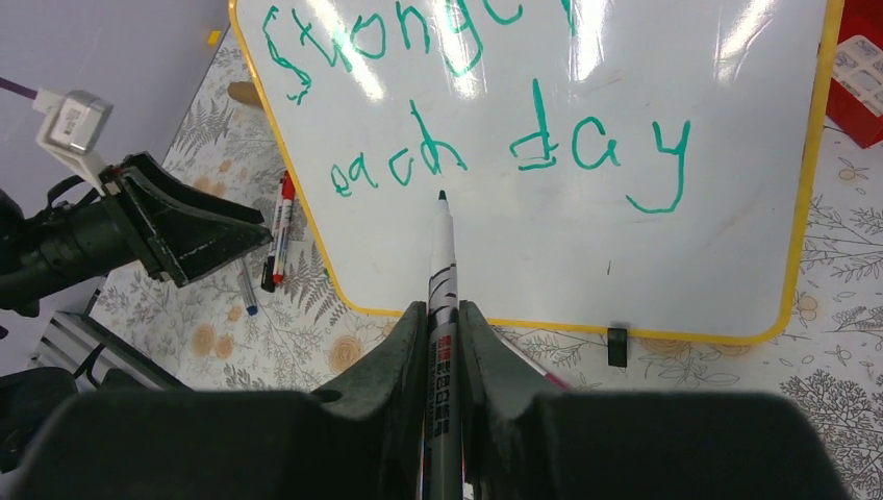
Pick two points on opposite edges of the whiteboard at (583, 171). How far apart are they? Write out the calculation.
Real size ≈ 35.1 cm
Endpoints: (289, 171), (814, 171)
Size in pixels = 814 - 289 = 525 px
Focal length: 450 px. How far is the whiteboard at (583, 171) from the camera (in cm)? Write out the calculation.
Depth = focal length · real size / size in pixels = 450 · 35.1 / 525 = 30.1 cm
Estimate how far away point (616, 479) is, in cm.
3.0
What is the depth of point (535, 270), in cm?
33.0
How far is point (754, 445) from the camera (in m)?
0.031
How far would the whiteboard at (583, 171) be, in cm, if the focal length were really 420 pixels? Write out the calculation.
Depth = focal length · real size / size in pixels = 420 · 35.1 / 525 = 28.1 cm
